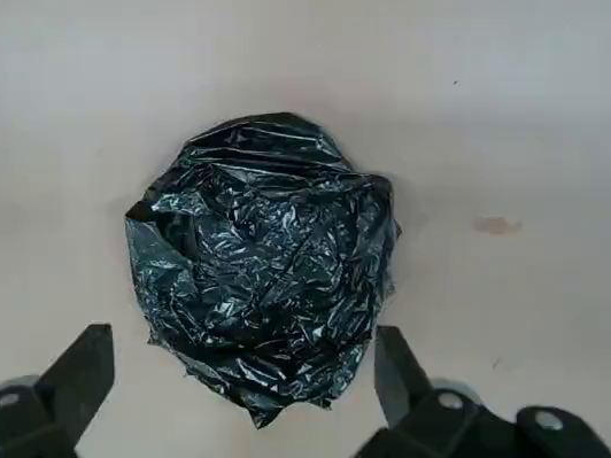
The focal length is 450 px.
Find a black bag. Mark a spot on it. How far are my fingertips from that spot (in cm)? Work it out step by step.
Where the fingertips would meet: pixel (247, 333), depth ≈ 15.6 cm
Black bag: pixel (263, 263), depth ≈ 57.5 cm
Ahead = object depth − fingertip depth = 57.5 − 15.6 = 41.9 cm
Right of the fingertips ≈ -0.1 cm
Down from the fingertips ≈ 4.5 cm
Straight-line distance = √(ahead² + right² + down²) = √(41.9² + (-0.1)² + 4.5²) = 42.1 cm
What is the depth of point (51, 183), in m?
0.567
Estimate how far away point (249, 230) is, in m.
0.557
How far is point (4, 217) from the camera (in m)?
0.577
